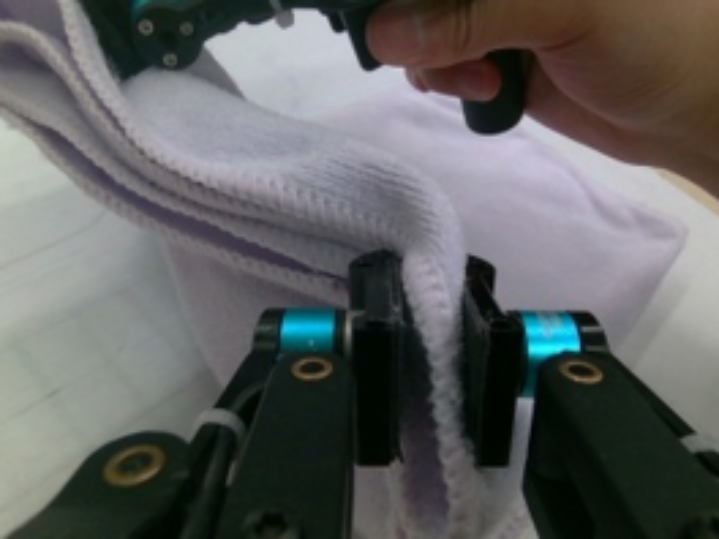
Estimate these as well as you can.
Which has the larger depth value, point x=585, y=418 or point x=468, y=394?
Point x=468, y=394.

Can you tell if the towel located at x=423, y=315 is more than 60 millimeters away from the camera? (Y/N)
Y.

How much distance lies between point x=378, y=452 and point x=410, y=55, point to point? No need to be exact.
111 millimeters.

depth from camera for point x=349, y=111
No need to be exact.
303 millimeters.

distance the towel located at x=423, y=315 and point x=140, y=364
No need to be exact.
125 millimeters.

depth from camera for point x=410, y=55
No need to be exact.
139 millimeters.

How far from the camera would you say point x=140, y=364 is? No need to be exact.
172 millimeters.

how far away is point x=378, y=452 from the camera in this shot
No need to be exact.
78 millimeters.

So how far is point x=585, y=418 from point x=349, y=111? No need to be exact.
273 millimeters.

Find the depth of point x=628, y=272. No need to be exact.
278 millimeters.

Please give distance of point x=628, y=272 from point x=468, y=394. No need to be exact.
239 millimeters.

